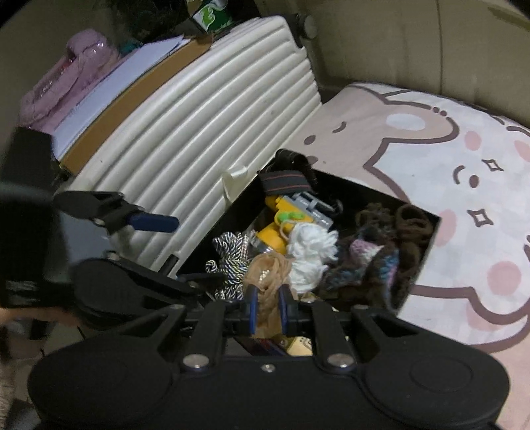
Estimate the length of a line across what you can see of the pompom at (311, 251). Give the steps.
True span ≈ 5.9 cm
Edges: (307, 292), (314, 223)
Span in pixels = √((314 − 307)² + (292 − 223)²) = 69 px
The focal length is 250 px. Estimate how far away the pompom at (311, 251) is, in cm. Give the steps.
Distance = focal length × true span / span in pixels = 250 × 5.9 / 69 = 21.4 cm
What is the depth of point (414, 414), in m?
0.034
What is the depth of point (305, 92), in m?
0.377
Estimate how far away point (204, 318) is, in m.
0.080
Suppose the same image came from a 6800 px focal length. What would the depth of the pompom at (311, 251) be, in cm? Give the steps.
Distance = focal length × true span / span in pixels = 6800 × 5.9 / 69 = 581.4 cm
